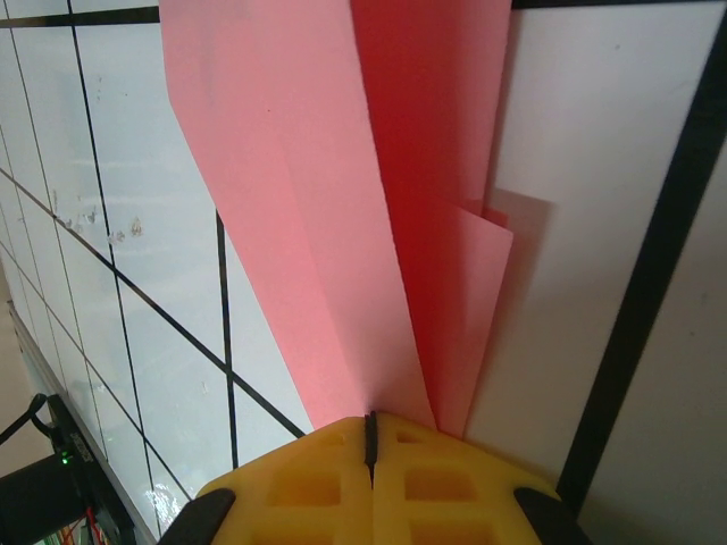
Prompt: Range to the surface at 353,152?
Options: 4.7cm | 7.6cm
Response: 7.6cm

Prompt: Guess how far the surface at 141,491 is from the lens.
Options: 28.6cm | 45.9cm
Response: 28.6cm

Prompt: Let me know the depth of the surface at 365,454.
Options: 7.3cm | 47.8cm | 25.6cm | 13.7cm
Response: 7.3cm

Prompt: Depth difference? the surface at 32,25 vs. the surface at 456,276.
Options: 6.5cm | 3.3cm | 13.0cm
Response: 13.0cm

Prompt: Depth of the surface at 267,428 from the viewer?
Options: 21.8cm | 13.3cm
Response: 13.3cm

